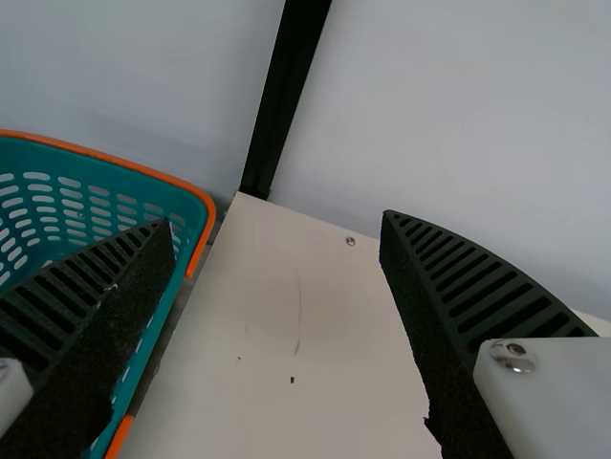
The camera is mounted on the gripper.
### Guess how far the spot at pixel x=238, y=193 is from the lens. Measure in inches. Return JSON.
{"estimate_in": 21.9}

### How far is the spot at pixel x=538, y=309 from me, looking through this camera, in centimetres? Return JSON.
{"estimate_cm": 8.0}

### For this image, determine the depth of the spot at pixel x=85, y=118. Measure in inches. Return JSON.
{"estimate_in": 21.9}

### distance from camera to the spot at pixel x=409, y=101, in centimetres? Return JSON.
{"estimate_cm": 46.2}

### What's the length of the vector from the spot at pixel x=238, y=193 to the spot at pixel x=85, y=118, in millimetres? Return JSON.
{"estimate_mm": 259}

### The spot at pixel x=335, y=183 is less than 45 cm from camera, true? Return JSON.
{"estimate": false}

